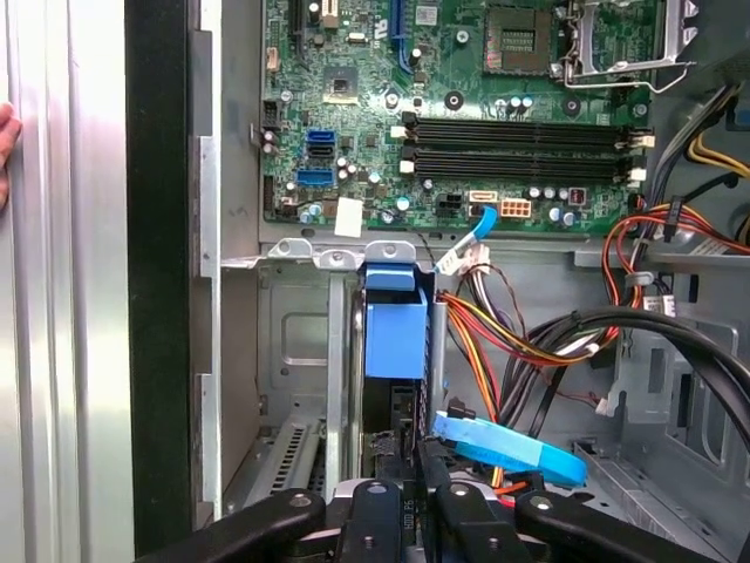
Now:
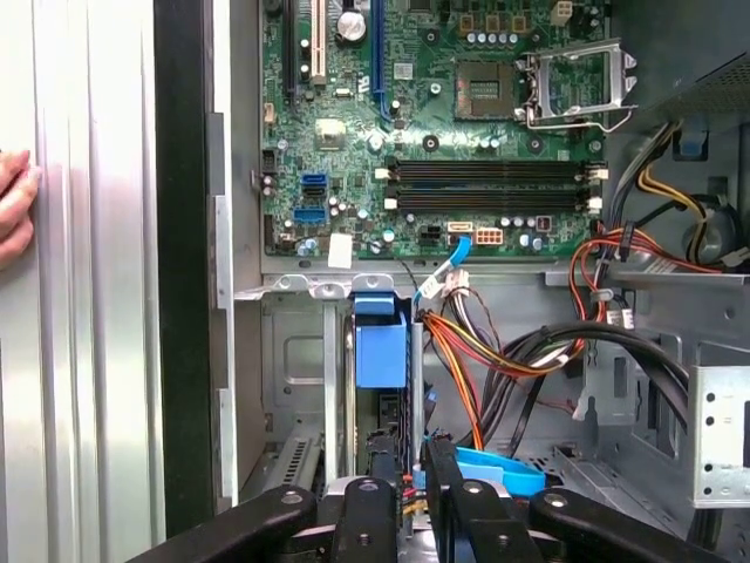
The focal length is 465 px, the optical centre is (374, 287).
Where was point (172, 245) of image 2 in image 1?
[145, 196]
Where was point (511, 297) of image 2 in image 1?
[535, 277]
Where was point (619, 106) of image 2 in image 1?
[673, 62]
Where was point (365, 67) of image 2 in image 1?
[382, 9]
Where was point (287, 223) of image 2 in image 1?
[289, 186]
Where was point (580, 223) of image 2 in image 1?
[617, 197]
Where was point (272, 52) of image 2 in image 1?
out of view
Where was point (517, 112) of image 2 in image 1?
[554, 67]
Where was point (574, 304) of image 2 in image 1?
[607, 288]
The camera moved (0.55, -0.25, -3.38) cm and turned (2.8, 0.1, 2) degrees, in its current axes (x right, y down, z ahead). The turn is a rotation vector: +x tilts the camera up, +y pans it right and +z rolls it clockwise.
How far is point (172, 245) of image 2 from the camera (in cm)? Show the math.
Match in image 1: (145, 196)
Lens distortion: small
Corrected for the turn = (145, 196) rotated by (-2.8, -0.1, -2) degrees = (143, 227)
Shift in x = 143 - 172 = -29 px
Pixels from centre = 143 - 374 = -231 px
Depth = (focal length * move right - pixels from centre * move ahead) / shift = (465 * 0.55 - (-231) * (-3.38)) / (-29) = (255.75 - 780.78) / (-29) = -525.03 / (-29) = 18.1 cm
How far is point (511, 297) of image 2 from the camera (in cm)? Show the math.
Match in image 1: (535, 277)
Lens distortion: small
Corrected for the turn = (535, 277) rotated by (-2.8, -0.1, -2) degrees = (534, 294)
Shift in x = 534 - 511 = 23 px
Pixels from centre = 534 - 374 = 160 px
Depth = (focal length * move right - pixels from centre * move ahead) / shift = (465 * 0.55 - 160 * (-3.38)) / 23 = (255.75 - (-540.8)) / 23 = 796.55 / 23 = 34.6 cm
